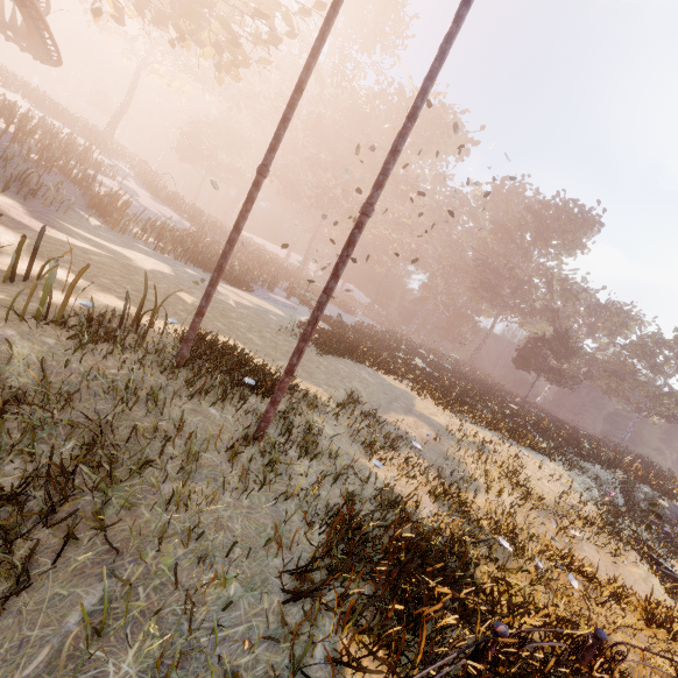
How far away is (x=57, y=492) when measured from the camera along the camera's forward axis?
3.88m

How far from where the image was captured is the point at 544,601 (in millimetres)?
6117

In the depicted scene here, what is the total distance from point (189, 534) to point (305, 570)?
3.92 feet

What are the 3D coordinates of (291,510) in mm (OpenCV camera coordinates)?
(-585, 2153, 4677)

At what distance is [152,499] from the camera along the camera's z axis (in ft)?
13.3

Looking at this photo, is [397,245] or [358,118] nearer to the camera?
[358,118]

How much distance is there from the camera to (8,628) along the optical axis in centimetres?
297

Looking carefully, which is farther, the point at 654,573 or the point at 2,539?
the point at 654,573

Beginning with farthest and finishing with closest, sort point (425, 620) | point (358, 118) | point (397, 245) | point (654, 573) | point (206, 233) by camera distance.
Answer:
point (397, 245)
point (358, 118)
point (206, 233)
point (654, 573)
point (425, 620)

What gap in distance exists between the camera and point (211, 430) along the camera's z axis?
5.42 meters

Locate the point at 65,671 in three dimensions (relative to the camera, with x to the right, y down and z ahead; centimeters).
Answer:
(-196, 240, 274)

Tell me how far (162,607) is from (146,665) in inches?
15.3

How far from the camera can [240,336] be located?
11.5m

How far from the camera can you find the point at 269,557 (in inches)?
152

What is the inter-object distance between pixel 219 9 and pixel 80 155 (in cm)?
1557

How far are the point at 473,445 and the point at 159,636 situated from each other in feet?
38.9

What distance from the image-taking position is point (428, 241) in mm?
59655

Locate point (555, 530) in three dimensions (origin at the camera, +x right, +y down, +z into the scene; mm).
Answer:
(5818, 5159, 9821)

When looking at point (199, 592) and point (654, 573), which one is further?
point (654, 573)

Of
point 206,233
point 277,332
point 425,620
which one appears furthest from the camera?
point 206,233

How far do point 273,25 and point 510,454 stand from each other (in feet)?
64.2

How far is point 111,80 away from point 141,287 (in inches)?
3044

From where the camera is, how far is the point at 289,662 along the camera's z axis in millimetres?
3052
